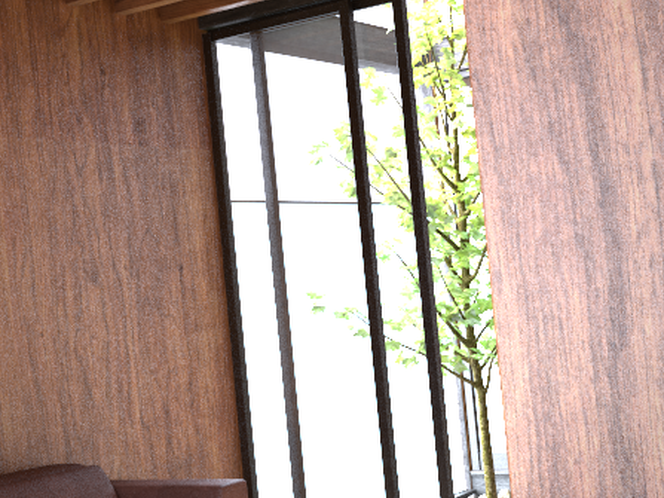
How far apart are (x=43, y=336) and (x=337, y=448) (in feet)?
4.44

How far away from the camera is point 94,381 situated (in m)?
5.07

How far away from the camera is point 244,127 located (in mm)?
5736

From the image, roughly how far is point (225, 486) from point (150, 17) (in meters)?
2.15

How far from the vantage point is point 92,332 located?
509 centimetres

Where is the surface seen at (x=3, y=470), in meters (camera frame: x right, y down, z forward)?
(-1.15, 0.78, 4.65)

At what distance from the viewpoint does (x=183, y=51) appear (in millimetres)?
5717

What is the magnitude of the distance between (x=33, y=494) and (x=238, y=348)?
61.7 inches

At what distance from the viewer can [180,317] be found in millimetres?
5522

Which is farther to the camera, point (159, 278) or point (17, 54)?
point (159, 278)

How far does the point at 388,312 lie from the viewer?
5407mm

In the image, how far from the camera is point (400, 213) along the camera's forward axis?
211 inches

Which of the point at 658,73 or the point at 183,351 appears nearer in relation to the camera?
the point at 658,73

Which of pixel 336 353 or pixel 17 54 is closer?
pixel 17 54

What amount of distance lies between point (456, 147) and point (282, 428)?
1.65 metres

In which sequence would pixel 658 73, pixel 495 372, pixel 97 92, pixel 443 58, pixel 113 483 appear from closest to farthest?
pixel 658 73 < pixel 113 483 < pixel 97 92 < pixel 443 58 < pixel 495 372

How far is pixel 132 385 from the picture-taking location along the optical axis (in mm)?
5241

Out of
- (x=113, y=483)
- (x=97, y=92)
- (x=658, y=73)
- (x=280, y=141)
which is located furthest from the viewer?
(x=280, y=141)

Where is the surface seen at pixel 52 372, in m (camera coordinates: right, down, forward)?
(-1.03, 0.46, 4.89)

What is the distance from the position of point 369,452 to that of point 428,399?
35 cm

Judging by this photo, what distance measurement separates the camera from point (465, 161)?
624 cm

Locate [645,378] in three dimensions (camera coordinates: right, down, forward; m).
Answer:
(0.19, 0.08, 0.78)

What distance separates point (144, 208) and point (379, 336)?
3.58 ft
